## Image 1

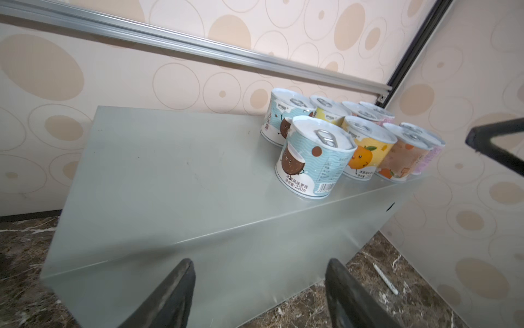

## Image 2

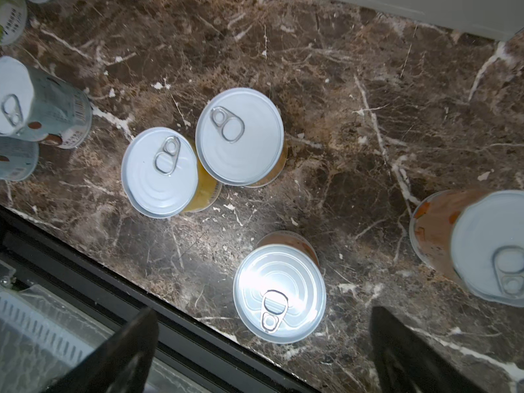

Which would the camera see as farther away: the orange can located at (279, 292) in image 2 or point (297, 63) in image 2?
point (297, 63) in image 2
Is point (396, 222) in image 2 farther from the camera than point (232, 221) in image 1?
yep
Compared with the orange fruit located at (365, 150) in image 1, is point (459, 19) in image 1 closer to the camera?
nope
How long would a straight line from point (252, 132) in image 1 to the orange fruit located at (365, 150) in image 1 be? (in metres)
0.165 m
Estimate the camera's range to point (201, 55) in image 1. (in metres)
0.422 m
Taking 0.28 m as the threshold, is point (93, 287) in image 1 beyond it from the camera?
nope
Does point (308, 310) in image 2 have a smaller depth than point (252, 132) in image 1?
yep
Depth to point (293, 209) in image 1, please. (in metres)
0.187 m
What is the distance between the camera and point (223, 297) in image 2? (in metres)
0.250 m
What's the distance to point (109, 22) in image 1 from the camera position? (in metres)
0.311 m
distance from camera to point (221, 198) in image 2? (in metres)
0.248 m
